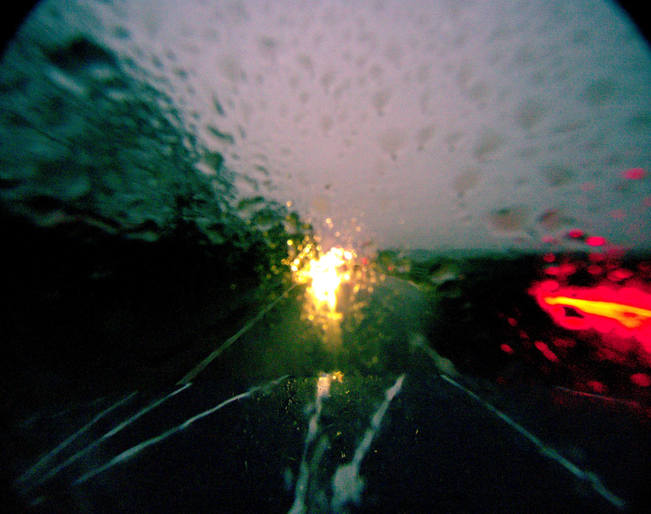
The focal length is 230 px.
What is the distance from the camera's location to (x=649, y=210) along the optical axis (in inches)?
55.7

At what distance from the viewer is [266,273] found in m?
28.2

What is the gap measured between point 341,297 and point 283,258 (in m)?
33.4

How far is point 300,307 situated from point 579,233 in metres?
6.86

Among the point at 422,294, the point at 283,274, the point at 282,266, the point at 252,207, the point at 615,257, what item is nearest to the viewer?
the point at 615,257

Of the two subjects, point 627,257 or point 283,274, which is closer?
point 627,257

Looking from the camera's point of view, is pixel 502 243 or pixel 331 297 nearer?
pixel 502 243

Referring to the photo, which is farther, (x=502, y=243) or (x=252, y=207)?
(x=252, y=207)

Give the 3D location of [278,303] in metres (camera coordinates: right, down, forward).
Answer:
(-1.82, 1.65, 8.63)

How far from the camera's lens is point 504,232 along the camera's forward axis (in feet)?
7.52

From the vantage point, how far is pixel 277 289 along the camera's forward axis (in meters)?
13.3

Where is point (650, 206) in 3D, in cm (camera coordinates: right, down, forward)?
(220, -36, 155)

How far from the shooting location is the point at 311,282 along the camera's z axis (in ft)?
49.9

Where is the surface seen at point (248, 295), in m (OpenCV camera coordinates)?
(-4.03, 1.84, 11.71)

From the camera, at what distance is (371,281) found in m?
14.9

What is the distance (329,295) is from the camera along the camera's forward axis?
32.2 ft

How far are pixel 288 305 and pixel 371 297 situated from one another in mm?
3336

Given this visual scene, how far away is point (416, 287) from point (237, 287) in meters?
11.0

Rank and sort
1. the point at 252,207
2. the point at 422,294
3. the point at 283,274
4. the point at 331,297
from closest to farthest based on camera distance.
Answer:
the point at 331,297 → the point at 422,294 → the point at 283,274 → the point at 252,207

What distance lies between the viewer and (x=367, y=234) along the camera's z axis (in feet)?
8.11

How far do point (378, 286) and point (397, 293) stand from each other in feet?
7.40

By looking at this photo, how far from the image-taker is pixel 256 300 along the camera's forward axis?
33.5 feet

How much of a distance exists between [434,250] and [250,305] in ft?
26.5
